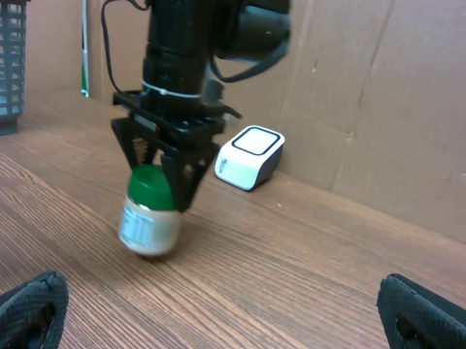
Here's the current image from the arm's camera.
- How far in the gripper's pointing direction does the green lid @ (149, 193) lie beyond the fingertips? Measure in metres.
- about 0.207 m
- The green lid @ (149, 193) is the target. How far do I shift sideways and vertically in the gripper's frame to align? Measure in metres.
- left 0.082 m / down 0.079 m
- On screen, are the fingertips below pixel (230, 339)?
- no
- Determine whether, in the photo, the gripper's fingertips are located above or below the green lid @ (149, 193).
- below
